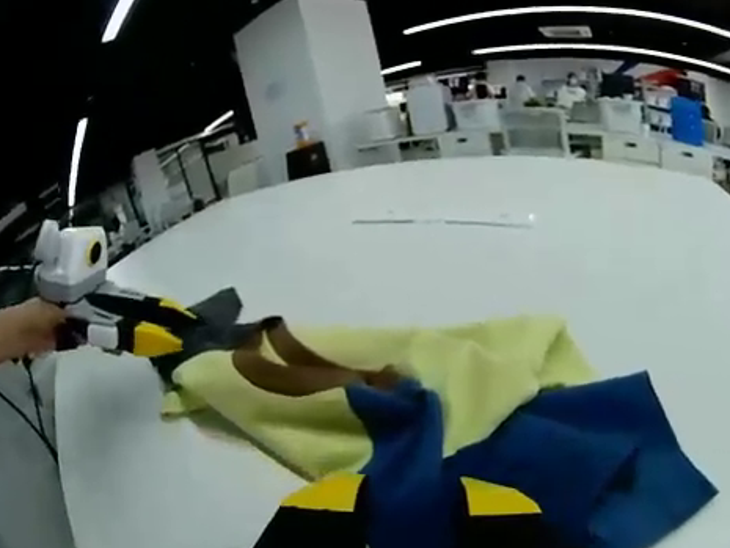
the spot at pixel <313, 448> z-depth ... 16.5 centimetres
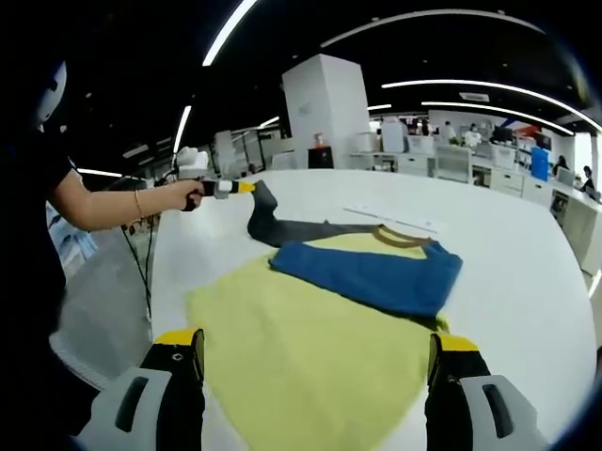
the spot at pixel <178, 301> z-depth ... 31.2 centimetres
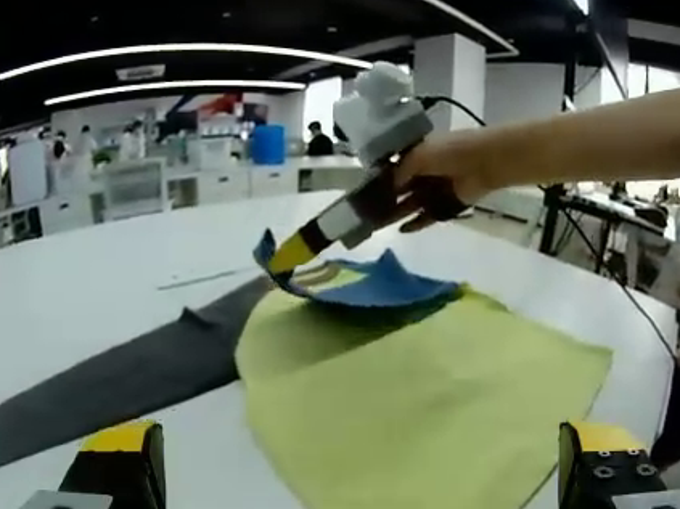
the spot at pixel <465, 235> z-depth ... 76.8 centimetres
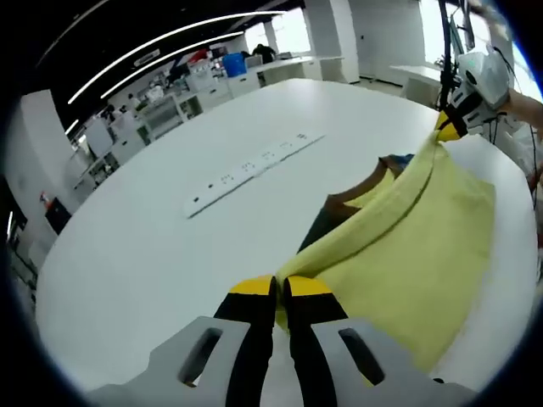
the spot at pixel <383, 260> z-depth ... 12.4 centimetres
